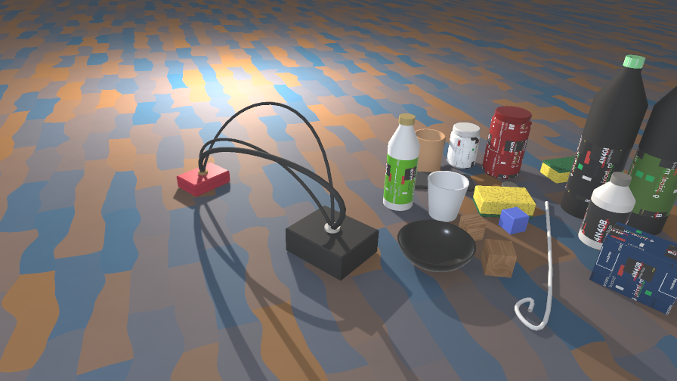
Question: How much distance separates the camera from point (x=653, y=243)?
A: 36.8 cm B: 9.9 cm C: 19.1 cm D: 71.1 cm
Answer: D

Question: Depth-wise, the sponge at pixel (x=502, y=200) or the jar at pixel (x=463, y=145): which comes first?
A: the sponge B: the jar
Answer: A

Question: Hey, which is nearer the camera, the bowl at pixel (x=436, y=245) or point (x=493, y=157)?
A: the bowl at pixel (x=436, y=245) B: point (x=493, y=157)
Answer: A

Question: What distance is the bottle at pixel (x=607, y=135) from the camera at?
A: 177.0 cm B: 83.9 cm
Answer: B

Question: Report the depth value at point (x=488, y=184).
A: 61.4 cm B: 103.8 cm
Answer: B

